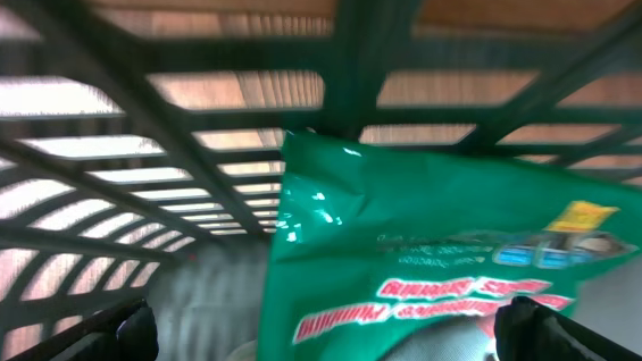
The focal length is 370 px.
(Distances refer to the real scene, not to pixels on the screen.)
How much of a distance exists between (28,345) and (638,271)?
13.48 inches

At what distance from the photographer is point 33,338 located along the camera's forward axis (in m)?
0.143

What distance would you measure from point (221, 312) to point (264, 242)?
51 mm

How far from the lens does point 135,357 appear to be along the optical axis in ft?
0.288

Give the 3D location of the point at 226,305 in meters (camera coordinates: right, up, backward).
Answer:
(-0.059, -0.079, -0.233)

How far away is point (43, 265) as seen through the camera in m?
0.138

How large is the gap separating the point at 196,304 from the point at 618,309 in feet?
0.912

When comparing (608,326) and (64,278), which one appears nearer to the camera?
(64,278)

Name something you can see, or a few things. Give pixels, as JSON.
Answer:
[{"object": "glossy green crinkled packet", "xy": [444, 253]}]

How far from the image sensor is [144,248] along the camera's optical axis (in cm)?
19.0

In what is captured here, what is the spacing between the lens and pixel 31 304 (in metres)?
0.138

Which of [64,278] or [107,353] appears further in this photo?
[64,278]

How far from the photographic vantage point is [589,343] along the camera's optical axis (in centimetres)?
6.5

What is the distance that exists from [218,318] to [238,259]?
38mm

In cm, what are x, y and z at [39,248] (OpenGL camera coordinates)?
(-10.1, -2.4, -13.3)

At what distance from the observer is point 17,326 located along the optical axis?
135 mm

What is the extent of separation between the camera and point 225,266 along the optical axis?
23.7 centimetres
